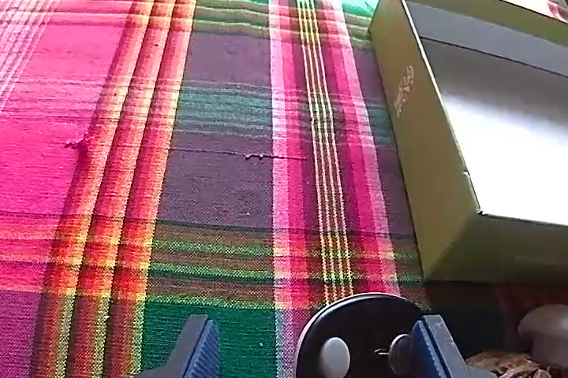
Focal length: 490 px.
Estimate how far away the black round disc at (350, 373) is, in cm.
12.0
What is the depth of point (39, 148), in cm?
14.9
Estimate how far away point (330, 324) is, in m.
0.118
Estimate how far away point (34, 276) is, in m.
0.123
